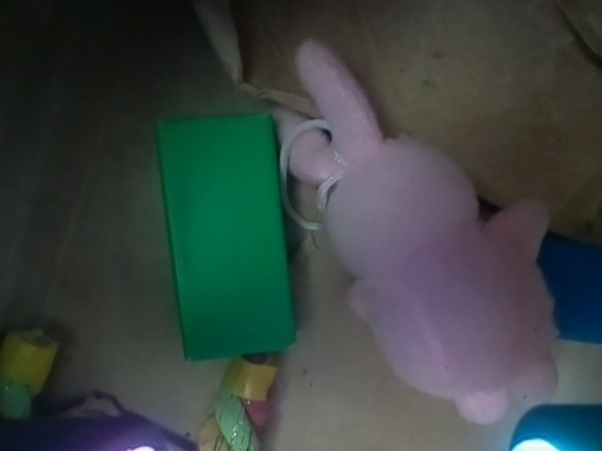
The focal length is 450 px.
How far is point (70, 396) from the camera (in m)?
0.126
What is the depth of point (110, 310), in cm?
12.7
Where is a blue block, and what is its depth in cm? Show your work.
Location: (597, 291)
Endpoints: (583, 341), (597, 246)
Size in pixels = sqrt((597 - 583)^2 + (341 - 246)^2) = 96 px
Actual size: about 2.9 cm
Depth = focal length * actual size / size in pixels = 450 * 2.9 / 96 = 13.6 cm
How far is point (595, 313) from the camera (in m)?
0.134
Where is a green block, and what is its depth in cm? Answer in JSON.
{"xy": [226, 233], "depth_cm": 11.7}
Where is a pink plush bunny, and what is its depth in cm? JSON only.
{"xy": [438, 276], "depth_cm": 10.5}
